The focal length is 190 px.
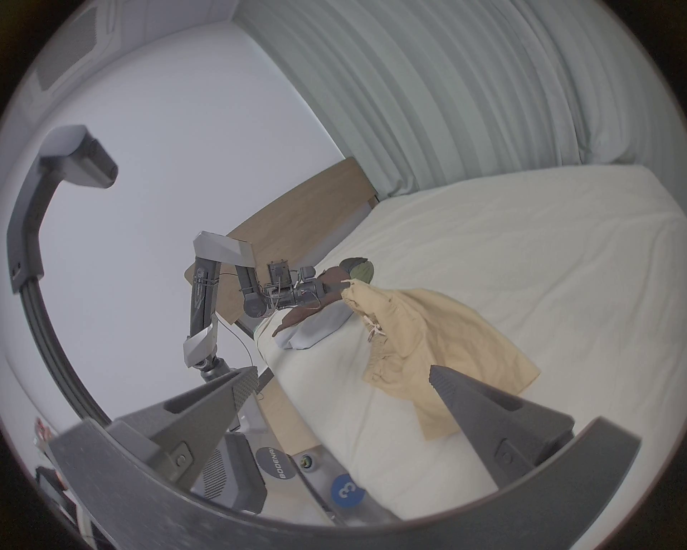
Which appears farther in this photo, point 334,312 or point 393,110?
point 393,110

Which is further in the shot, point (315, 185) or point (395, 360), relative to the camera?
point (315, 185)

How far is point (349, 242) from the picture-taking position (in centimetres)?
117.1

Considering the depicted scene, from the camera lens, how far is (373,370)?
41.4cm

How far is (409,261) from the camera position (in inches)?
26.73

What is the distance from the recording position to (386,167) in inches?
50.81

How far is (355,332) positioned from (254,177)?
3.754 feet

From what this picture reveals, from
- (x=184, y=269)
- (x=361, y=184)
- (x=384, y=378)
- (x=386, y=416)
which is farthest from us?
(x=361, y=184)

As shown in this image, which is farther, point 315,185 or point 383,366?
point 315,185

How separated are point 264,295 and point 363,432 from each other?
392 mm

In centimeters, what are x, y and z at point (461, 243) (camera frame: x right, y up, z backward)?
(41.7, 11.1, -57.9)

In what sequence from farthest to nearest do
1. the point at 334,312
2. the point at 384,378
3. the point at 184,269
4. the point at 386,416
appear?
the point at 184,269 → the point at 334,312 → the point at 384,378 → the point at 386,416

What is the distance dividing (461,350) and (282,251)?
1047 mm

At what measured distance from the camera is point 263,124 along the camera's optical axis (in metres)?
1.041

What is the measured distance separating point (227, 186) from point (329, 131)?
0.925 meters

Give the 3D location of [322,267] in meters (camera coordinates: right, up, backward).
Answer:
(-0.122, 0.044, -1.083)

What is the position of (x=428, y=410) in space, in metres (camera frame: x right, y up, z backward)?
(0.146, -0.232, -0.258)

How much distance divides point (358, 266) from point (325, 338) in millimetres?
330

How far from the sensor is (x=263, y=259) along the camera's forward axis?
1.046 meters

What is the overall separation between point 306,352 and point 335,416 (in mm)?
269

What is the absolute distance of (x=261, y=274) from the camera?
3.401 ft

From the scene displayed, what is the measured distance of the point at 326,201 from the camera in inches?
50.31

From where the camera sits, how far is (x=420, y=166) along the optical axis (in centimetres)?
115.0
